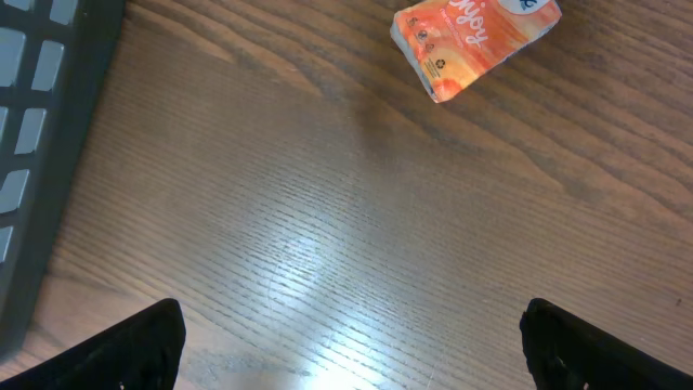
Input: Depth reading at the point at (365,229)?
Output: roughly 23.1cm
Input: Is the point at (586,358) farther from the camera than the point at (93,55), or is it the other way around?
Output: the point at (93,55)
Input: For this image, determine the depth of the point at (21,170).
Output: roughly 19.1cm
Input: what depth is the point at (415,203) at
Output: roughly 22.5cm
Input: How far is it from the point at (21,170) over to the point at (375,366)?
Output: roughly 24.4cm
